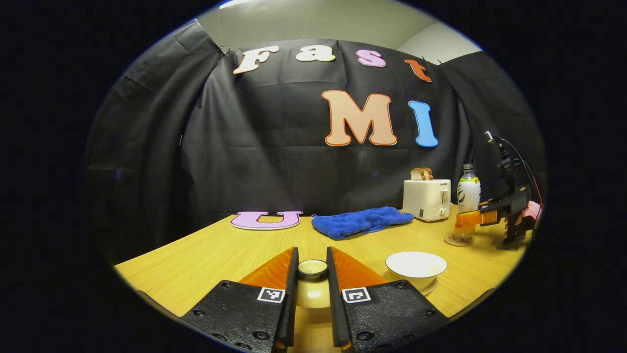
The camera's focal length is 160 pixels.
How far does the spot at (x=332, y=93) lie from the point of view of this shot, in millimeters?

634 millimeters.

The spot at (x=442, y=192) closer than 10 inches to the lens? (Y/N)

N.

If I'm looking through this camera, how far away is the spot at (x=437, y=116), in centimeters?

63.2 centimeters.

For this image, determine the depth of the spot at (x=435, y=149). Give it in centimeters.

64.8 centimeters.

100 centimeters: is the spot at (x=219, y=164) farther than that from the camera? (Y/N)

N.

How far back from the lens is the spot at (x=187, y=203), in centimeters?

55.9 centimeters.

